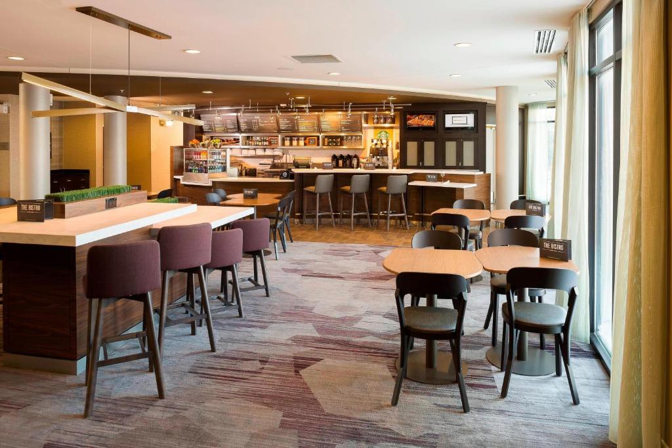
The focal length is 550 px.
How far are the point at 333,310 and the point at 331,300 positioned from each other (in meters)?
0.36

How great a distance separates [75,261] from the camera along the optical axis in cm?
369

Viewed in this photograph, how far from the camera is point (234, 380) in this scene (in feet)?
12.2

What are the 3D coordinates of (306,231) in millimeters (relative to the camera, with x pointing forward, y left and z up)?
(10289, 561, -148)

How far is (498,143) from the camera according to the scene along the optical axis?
33.3ft

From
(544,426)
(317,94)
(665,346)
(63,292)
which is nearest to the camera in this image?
(665,346)

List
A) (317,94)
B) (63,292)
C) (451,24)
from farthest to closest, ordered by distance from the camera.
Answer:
(317,94) → (451,24) → (63,292)

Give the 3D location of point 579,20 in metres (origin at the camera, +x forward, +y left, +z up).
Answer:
(4.86, -2.16, 1.81)

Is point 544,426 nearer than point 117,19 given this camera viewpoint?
Yes

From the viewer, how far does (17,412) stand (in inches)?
127

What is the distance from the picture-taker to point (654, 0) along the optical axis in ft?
7.84

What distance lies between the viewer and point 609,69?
4.32m

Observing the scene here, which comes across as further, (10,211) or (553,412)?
(10,211)

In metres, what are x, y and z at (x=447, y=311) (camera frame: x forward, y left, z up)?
(3.69, -0.75, -0.59)

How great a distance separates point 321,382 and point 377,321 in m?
1.42

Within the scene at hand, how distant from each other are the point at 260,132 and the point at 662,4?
11983 millimetres

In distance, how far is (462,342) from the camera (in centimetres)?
451

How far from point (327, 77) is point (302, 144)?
14.7 ft

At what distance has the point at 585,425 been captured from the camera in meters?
3.12

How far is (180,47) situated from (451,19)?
3.44 metres

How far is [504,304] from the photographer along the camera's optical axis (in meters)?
3.89

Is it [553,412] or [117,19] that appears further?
[117,19]

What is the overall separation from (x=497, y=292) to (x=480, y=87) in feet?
24.3
